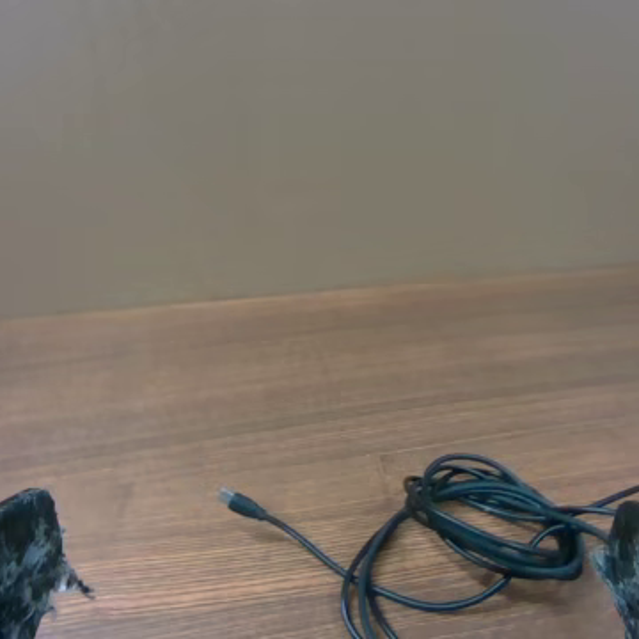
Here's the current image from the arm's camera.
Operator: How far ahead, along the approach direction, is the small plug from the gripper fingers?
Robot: Approx. 6.9 inches.
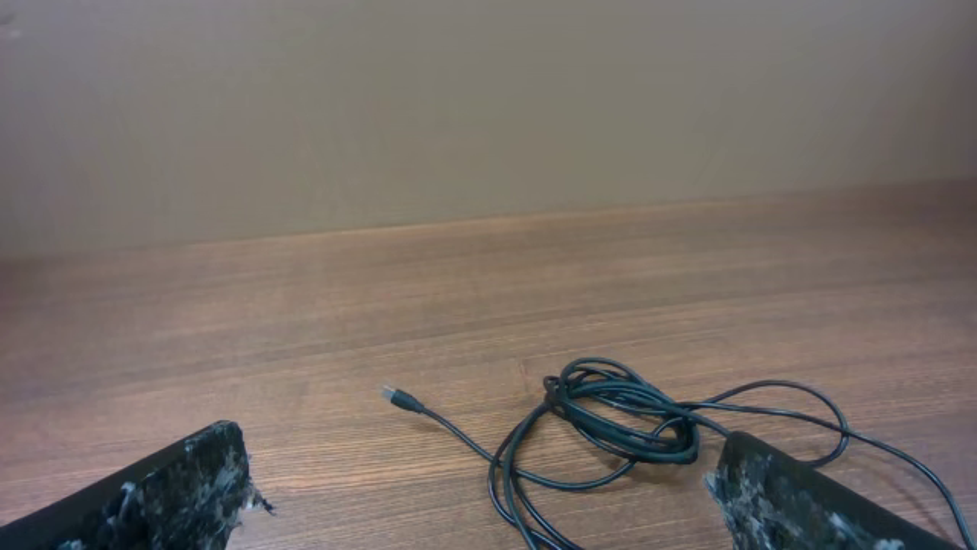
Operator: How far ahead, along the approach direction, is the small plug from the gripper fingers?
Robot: Approx. 7.7 inches.
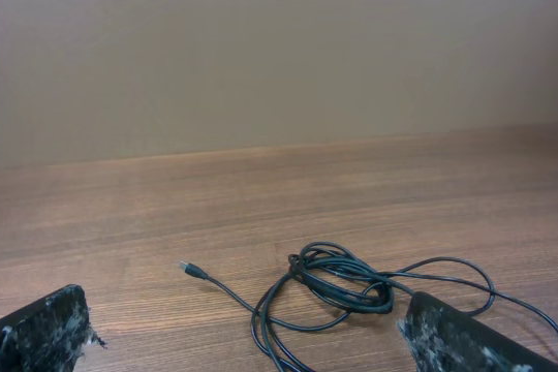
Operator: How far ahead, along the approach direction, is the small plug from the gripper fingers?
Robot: Approx. 7.7 inches.
